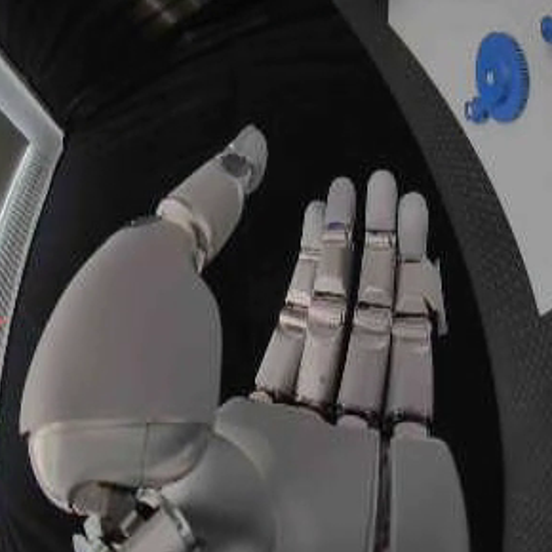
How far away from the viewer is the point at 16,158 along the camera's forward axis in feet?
3.017

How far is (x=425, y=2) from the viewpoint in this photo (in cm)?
21.3

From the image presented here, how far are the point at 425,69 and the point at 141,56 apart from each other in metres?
1.474

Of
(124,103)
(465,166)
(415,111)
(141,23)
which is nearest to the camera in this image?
(465,166)

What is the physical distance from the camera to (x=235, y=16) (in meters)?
1.013

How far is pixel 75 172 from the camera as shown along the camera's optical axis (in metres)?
1.093

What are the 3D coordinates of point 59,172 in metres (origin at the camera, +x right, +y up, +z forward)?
(-1.317, 0.499, 1.166)

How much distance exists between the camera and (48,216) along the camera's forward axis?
1.053 m

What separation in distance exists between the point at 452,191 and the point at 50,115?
2.064m

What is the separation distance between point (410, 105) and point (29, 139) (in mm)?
1873

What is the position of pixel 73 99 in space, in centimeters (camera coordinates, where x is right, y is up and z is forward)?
(-130.0, 91.4, 117.3)

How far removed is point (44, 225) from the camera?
3.402ft

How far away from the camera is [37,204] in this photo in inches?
42.03

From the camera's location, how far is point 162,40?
106.2 cm

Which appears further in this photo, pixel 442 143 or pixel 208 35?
pixel 208 35

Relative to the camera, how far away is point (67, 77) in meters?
1.035

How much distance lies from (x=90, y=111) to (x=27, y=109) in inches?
17.19

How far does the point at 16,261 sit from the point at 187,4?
4.673 feet

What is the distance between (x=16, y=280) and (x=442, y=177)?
5.648 feet

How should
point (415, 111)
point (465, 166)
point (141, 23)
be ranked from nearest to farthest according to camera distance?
1. point (465, 166)
2. point (415, 111)
3. point (141, 23)

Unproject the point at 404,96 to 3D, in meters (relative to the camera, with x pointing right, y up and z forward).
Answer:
(0.224, 0.235, 0.367)

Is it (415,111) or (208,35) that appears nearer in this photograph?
(415,111)

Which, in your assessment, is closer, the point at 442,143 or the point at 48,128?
the point at 442,143
